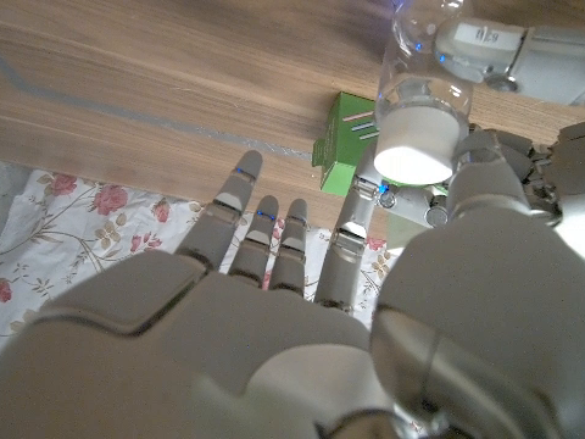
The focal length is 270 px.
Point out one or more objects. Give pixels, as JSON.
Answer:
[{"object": "bottle", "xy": [424, 50]}, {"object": "cap", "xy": [414, 145]}]

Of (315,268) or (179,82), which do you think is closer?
(179,82)

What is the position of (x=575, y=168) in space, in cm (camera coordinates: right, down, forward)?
(15.9, -2.6, 14.0)

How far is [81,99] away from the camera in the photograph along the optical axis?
1.134 feet

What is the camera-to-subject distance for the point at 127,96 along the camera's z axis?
0.328m

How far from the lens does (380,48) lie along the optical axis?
22.1 cm

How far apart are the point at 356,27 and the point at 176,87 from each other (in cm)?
19.4

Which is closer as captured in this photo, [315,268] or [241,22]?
[241,22]

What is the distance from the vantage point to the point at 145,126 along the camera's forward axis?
1.221ft

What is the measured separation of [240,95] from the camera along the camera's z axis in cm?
29.6

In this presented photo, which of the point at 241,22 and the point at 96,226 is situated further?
the point at 96,226

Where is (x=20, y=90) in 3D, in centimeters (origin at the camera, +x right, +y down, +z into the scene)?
(-31.7, -13.8, 35.0)

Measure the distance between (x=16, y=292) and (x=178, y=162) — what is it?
35.2cm

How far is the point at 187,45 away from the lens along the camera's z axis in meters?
0.253

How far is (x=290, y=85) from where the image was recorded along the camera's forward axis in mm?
272

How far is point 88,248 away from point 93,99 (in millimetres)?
305

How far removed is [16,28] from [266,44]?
8.97 inches

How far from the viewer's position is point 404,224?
256 millimetres
